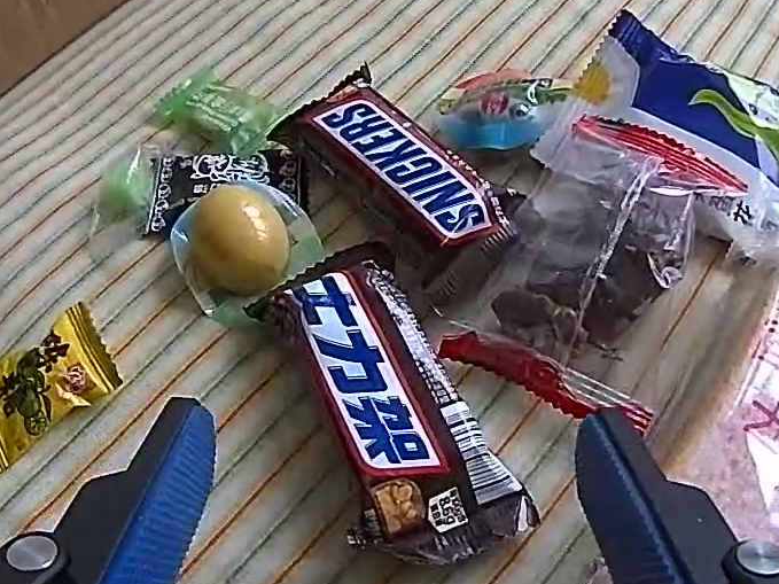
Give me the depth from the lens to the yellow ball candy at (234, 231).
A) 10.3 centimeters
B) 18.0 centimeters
B
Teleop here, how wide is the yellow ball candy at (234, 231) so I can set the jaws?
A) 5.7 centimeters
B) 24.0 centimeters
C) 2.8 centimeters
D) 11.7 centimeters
C
